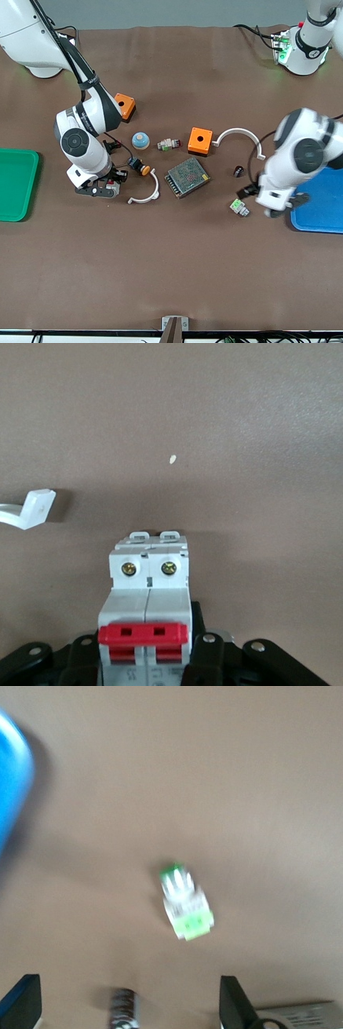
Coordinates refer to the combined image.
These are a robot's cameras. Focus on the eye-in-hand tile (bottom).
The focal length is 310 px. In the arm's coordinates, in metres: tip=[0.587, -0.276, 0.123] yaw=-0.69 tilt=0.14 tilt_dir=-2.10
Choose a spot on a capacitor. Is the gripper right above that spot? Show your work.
Capacitor: at (123, 1013)
Where the gripper would land: (135, 910)
Offset right in the image ≈ -0.012 m
Offset up in the image ≈ -0.089 m
Image right, in the arm's axes = (cos(yaw), sin(yaw)) = (cos(-0.69), sin(-0.69)) = (0.771, -0.637)
Image up, in the arm's axes = (-sin(yaw), cos(yaw)) = (0.637, 0.771)
Move = offset right × image right + offset up × image up = -0.012 × (0.771, -0.637) + (-0.089) × (0.637, 0.771) = (-0.066, -0.061) m
New position = tip + move = (0.587, -0.276) + (-0.066, -0.061) = (0.521, -0.337) m
Distance to move = √((-0.066)² + (-0.061)²) = 0.090 m
Lined up (within 0.02 m)? 0.090 ≥ 0.02, so no
